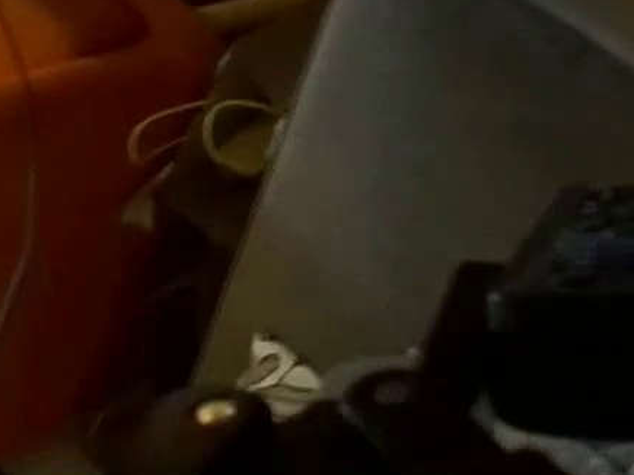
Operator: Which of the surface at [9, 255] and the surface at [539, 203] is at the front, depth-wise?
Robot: The surface at [539, 203].
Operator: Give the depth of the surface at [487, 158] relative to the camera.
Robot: Approx. 1.1 meters.
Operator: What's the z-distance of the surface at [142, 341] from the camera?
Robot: Approx. 1.8 meters.
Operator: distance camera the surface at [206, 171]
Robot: Approx. 1.5 meters.
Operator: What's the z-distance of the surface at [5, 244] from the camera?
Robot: Approx. 1.4 meters.
